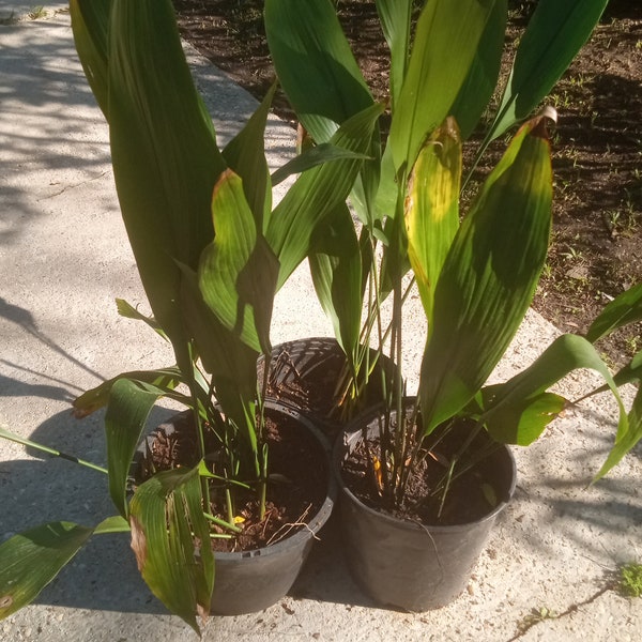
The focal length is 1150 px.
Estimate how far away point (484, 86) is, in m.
1.195
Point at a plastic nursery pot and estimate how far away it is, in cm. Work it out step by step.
Position in the image: (266, 562)
Edge pixels: (254, 611), (277, 403)
Span in the image = √((277 - 254)² + (611 - 403)²) = 209 px
Actual span ≈ 24.5 cm
Depth = focal length · actual span / span in the image = 1150 · 24.5 / 209 = 134.8 cm
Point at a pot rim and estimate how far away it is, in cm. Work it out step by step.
Position in the image: (404, 523)
Edge pixels: (334, 453), (499, 513)
Span in the image = √((499 - 334)² + (513 - 453)²) = 176 px
Actual span ≈ 21.4 cm
Depth = focal length · actual span / span in the image = 1150 · 21.4 / 176 = 139.8 cm
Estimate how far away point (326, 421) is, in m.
1.535
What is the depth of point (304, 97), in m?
1.212
